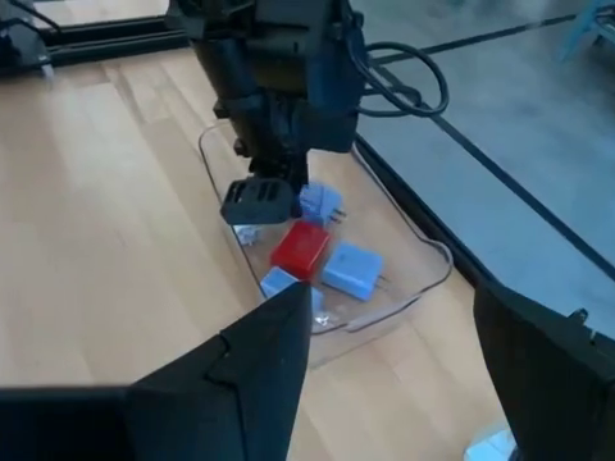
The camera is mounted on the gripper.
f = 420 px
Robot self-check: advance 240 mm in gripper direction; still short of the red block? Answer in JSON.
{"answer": true}
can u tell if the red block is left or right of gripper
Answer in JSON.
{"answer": "left"}
